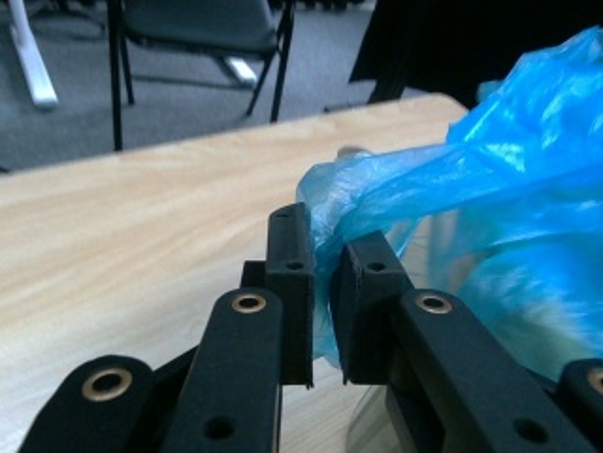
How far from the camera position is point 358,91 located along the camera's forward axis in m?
1.850

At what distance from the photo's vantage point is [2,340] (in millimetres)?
238

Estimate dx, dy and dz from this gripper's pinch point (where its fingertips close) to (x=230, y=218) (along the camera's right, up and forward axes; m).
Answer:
(-0.065, 0.009, 0.240)

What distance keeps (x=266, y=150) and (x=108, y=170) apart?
0.157 metres

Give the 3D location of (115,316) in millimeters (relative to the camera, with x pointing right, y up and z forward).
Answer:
(-124, -60, 267)

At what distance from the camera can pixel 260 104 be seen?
158.7 centimetres

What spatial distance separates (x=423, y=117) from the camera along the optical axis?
559 millimetres

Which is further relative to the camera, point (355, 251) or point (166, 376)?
point (355, 251)

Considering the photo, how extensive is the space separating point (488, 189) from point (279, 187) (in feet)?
0.974

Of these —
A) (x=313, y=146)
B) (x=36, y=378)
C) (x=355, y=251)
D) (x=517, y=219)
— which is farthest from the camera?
(x=313, y=146)

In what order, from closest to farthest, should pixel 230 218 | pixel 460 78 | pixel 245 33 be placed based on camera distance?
1. pixel 230 218
2. pixel 245 33
3. pixel 460 78

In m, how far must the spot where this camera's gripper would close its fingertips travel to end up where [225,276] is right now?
0.211

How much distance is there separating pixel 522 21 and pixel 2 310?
1395 mm

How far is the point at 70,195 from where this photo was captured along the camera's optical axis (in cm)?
32.3

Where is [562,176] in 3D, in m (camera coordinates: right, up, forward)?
(0.069, 0.013, 0.112)

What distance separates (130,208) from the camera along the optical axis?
331 millimetres

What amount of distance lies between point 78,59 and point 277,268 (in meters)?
1.773

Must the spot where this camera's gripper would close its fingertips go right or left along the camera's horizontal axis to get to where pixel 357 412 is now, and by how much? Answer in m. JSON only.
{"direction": "right", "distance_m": 0.032}

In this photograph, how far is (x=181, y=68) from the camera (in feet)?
5.280

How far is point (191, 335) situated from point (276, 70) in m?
1.701

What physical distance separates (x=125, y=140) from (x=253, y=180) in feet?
3.421

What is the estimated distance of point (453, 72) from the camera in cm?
141.3

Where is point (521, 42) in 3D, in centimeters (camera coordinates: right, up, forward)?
(63.4, 53.2, 121.4)

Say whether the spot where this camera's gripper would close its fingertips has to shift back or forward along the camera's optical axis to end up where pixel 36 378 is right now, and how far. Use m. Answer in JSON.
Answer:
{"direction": "forward", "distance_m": 0.118}

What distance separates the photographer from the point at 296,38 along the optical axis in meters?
2.070

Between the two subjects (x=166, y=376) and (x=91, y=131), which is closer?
(x=166, y=376)

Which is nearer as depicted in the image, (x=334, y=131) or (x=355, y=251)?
(x=355, y=251)
